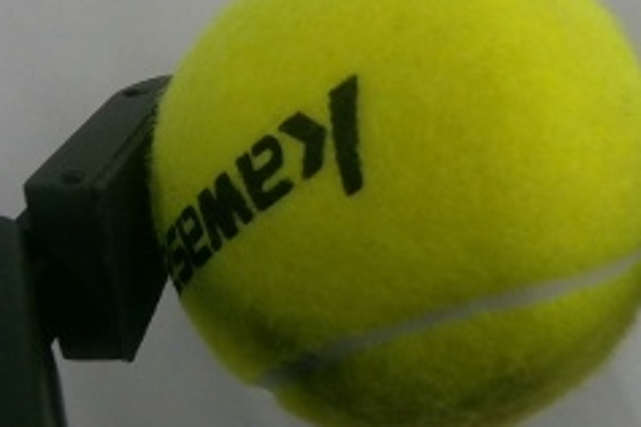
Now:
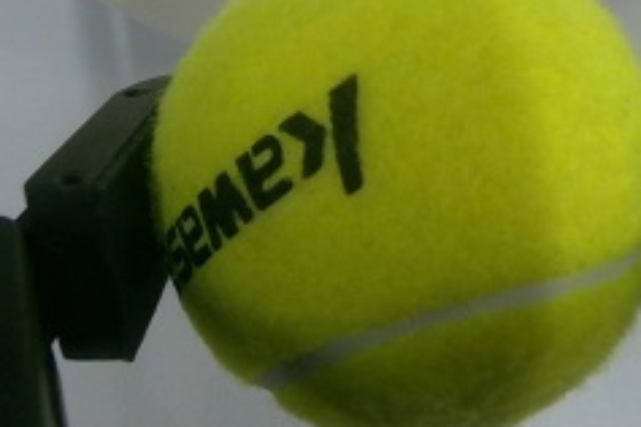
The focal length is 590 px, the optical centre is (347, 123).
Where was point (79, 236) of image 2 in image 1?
on the gripper
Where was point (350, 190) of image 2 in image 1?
moved
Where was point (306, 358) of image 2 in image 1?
on the gripper
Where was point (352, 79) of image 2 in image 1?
moved
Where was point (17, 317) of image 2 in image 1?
on the gripper
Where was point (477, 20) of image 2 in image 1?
moved
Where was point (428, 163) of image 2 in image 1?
moved
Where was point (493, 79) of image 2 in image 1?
moved
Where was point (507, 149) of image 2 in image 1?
moved
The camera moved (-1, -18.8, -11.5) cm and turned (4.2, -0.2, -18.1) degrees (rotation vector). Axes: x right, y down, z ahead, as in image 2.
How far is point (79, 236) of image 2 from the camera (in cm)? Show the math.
In image 1: it moves with the camera, so can't triangulate
Depth by eye ≈ 7.2 cm
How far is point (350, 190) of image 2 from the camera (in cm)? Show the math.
In image 1: it moved, so can't triangulate
Depth by eye ≈ 6.1 cm
